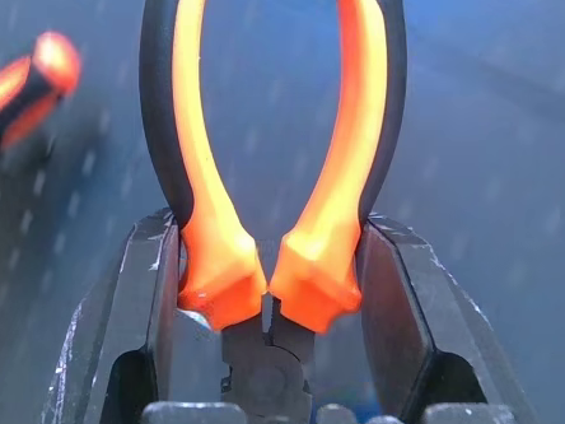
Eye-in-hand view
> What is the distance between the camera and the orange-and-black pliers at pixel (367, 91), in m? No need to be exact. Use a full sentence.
The orange-and-black pliers at pixel (367, 91) sits 0.12 metres from the camera.
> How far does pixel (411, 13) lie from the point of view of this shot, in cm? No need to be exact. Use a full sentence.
The z-distance from the camera to pixel (411, 13) is 21 centimetres.
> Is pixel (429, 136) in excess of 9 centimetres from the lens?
Yes
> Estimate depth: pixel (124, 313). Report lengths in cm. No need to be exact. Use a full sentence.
Along the camera's viewing axis, pixel (124, 313) is 9 centimetres out.
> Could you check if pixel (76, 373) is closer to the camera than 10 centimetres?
Yes
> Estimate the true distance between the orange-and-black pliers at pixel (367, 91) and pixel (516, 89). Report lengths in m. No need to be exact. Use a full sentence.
The actual distance between the orange-and-black pliers at pixel (367, 91) and pixel (516, 89) is close to 0.11 metres.
